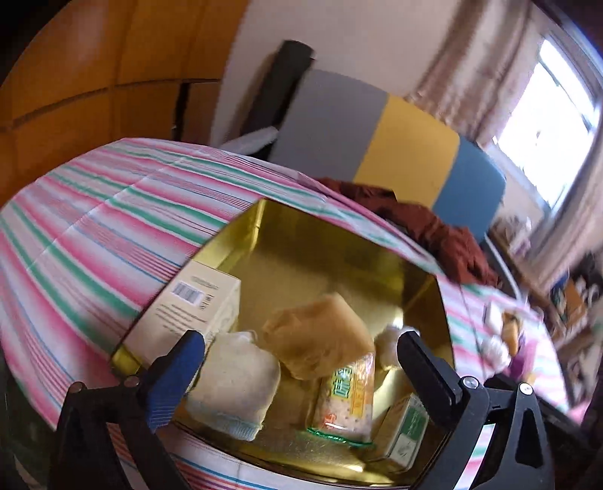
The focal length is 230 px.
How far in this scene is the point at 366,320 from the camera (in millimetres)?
270

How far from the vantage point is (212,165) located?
17.58 inches

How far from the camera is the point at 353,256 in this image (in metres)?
0.322

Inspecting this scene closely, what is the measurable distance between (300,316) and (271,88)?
1.109 meters

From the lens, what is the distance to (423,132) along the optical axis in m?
0.776

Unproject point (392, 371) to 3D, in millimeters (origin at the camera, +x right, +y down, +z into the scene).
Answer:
(103, 121, 225)

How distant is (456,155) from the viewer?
0.782 meters

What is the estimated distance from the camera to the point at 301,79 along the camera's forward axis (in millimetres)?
773

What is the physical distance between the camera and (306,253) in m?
0.327

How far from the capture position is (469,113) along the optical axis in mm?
735

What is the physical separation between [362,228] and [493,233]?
123.5 centimetres

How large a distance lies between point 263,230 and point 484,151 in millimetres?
1234

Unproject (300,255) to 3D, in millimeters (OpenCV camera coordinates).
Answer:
(1, -10, 318)

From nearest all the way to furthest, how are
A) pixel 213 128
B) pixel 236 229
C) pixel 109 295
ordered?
pixel 109 295 < pixel 236 229 < pixel 213 128

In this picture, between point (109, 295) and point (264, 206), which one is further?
point (264, 206)

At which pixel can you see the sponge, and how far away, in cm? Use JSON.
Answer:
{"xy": [318, 335], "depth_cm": 15.8}

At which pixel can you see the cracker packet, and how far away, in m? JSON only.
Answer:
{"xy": [344, 399], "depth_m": 0.159}

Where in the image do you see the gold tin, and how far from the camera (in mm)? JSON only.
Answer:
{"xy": [332, 241], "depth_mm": 318}

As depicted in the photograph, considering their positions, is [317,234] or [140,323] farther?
[317,234]

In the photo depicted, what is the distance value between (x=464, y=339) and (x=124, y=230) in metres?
0.544
